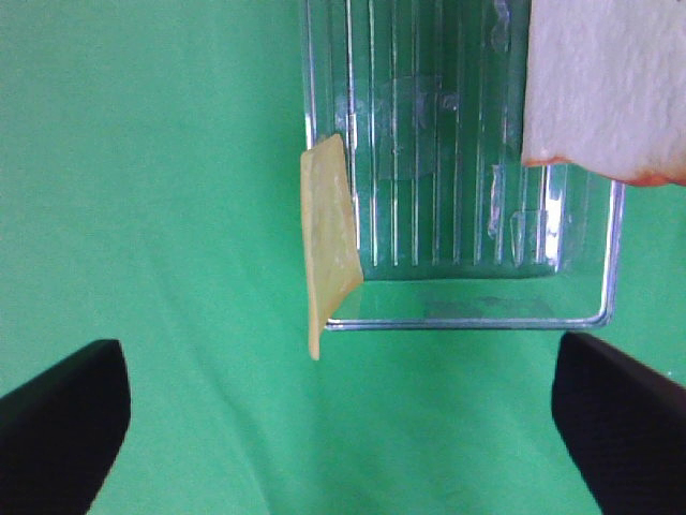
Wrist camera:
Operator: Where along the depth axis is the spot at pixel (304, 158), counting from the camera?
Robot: 19.2 cm
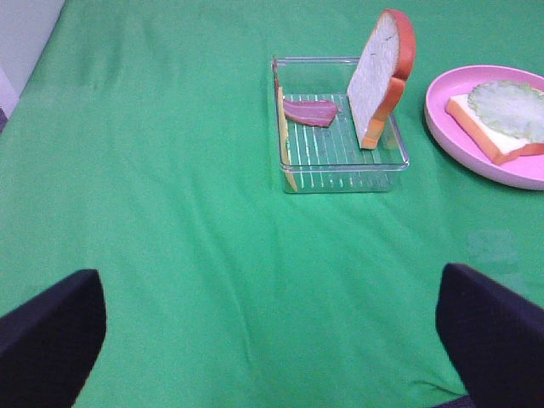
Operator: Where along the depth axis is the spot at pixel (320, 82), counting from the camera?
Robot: 56.6 cm
